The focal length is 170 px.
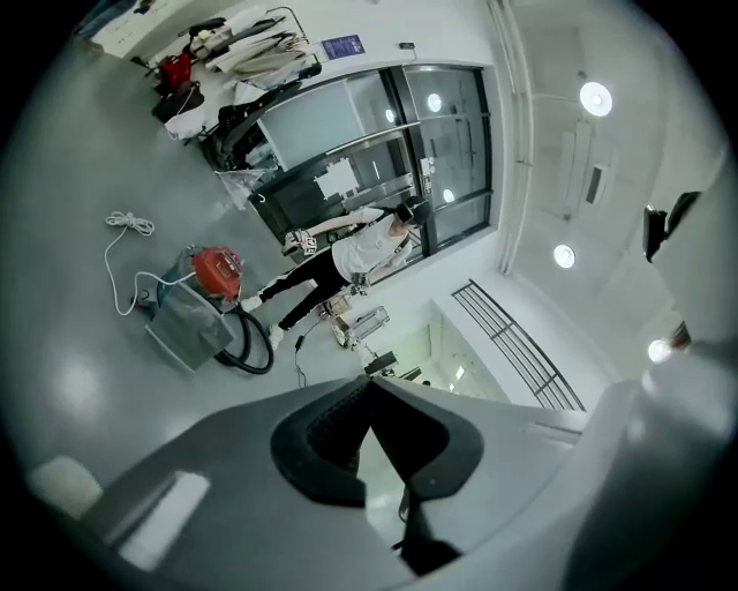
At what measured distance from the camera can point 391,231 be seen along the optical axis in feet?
3.692

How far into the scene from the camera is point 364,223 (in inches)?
46.26

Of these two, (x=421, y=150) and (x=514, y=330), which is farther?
(x=514, y=330)

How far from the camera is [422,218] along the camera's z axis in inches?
37.47

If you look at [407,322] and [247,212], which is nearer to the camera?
[247,212]

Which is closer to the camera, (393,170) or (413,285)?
(393,170)

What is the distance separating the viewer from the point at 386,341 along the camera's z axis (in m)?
5.433

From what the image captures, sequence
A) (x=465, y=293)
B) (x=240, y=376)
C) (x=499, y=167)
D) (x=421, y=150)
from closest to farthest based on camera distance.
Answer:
(x=240, y=376) → (x=421, y=150) → (x=499, y=167) → (x=465, y=293)

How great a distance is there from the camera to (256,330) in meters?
1.197

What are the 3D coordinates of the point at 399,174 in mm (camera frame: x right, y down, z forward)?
(520, -2014, 2610)

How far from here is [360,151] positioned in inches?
86.03

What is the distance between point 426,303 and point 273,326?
13.833 ft

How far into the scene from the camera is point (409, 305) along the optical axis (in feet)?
15.144

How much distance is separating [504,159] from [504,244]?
2.479 m

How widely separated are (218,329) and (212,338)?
61 mm

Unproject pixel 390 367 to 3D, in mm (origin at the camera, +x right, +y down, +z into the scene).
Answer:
(732, 2555, 5673)

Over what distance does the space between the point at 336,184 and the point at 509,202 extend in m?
4.289

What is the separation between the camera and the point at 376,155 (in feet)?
7.530

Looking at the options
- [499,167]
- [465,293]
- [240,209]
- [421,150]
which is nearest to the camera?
[240,209]

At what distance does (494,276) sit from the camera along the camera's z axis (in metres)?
4.818

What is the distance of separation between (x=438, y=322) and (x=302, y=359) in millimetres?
5162

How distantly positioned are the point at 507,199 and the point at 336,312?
5005mm

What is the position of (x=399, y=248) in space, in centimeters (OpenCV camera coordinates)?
(22.2, -32.2, 123.0)
